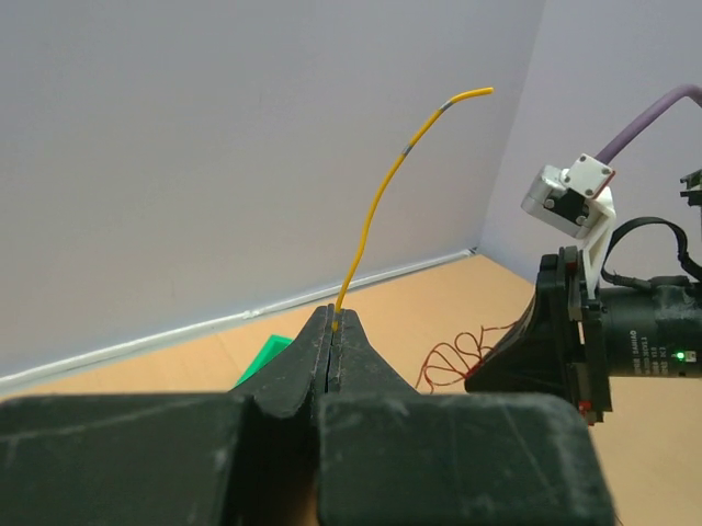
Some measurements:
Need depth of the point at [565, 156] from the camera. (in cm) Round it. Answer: 78
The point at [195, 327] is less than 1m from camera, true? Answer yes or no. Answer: yes
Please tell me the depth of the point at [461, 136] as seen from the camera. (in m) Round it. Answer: 0.79
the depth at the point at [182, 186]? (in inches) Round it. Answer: 21
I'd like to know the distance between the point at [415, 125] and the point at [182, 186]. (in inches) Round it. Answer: 15
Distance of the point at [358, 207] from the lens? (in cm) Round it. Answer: 73
